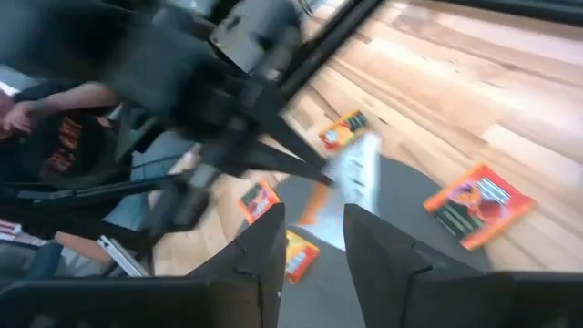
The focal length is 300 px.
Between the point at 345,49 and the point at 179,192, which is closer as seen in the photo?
the point at 179,192

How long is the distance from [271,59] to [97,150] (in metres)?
1.232

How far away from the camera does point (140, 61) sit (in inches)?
6.52

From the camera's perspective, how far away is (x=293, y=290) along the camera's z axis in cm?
38.5

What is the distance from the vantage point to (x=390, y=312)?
0.070 meters

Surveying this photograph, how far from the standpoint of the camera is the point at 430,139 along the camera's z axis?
36.7 cm

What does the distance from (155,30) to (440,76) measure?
37.1cm

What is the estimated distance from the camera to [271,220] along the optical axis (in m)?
0.087

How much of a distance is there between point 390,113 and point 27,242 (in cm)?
347.4

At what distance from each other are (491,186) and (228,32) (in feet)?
0.955

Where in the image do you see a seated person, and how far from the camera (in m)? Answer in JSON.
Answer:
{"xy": [84, 97], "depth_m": 0.996}

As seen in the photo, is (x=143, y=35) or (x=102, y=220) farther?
(x=102, y=220)

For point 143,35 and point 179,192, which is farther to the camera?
point 179,192

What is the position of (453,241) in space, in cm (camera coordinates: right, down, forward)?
(16.7, 7.7, 29.8)

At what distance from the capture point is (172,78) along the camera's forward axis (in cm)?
16.3

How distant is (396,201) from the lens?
35.5 cm

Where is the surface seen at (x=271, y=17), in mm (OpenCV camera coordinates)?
(-13, -106, 211)

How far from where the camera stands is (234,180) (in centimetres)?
58.2
